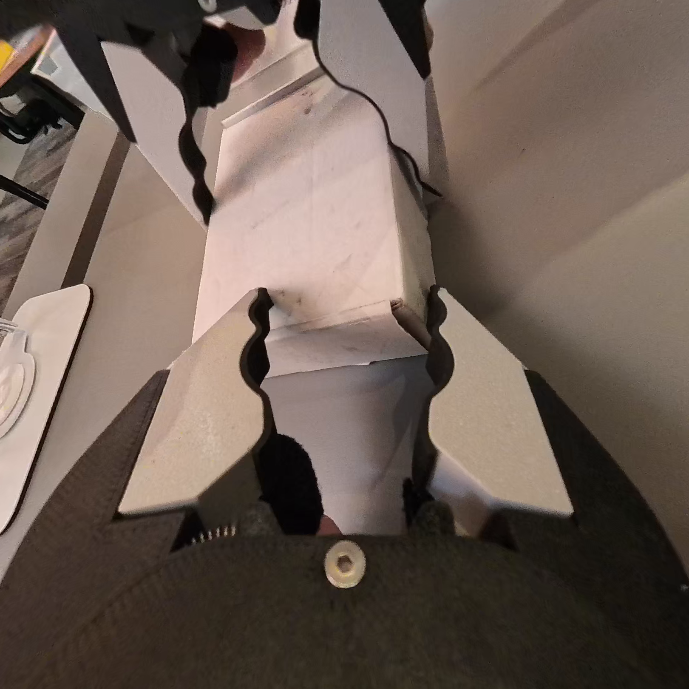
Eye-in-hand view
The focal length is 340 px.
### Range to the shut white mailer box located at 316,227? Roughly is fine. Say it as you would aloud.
One hundred forty-four millimetres

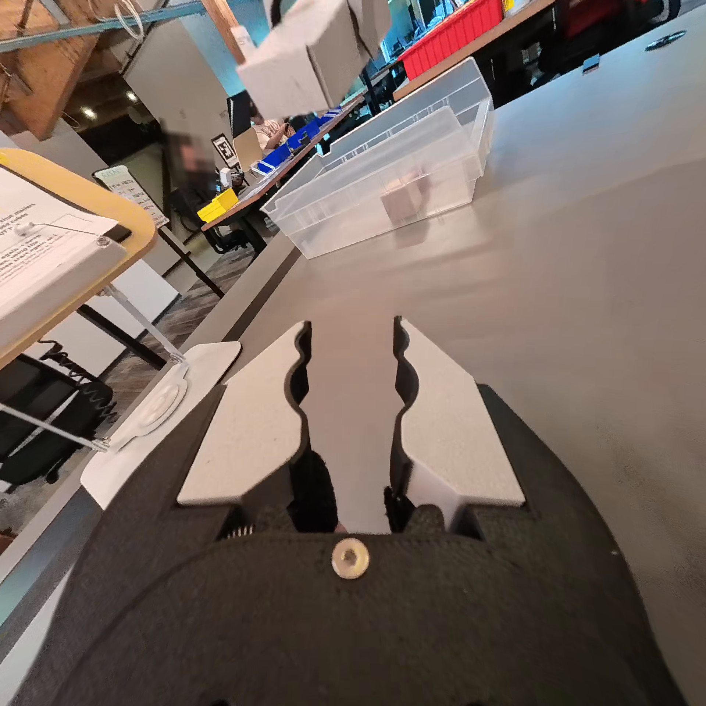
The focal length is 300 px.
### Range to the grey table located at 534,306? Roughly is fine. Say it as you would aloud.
Two hundred five millimetres

